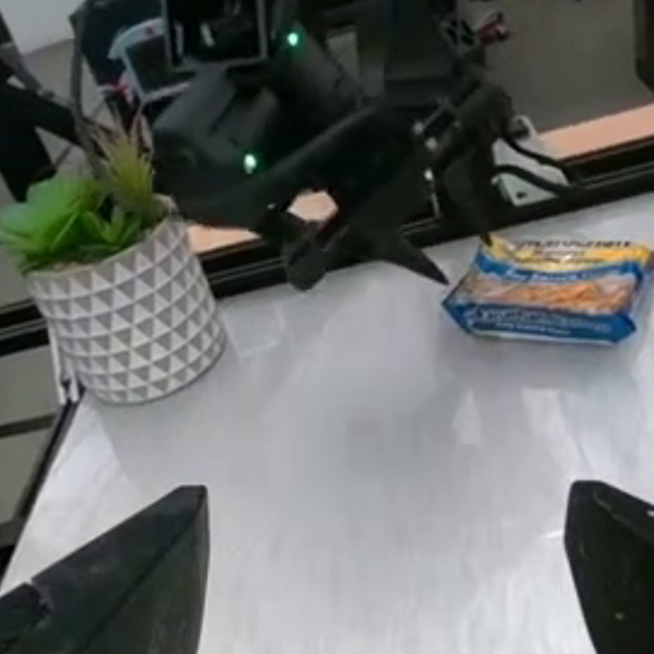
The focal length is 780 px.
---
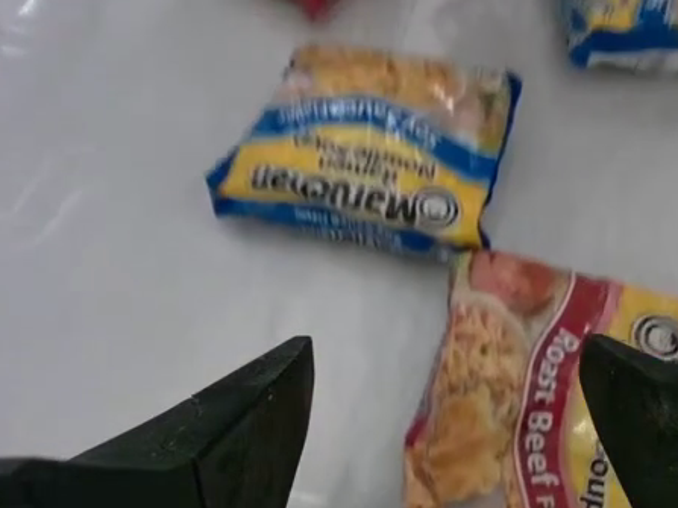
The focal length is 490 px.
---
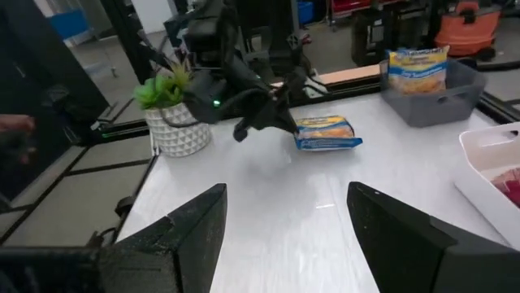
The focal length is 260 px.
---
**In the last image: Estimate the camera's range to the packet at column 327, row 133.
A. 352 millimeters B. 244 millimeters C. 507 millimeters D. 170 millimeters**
C. 507 millimeters

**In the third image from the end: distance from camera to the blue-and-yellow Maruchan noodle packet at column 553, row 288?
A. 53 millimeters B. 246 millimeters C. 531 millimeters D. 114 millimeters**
C. 531 millimeters

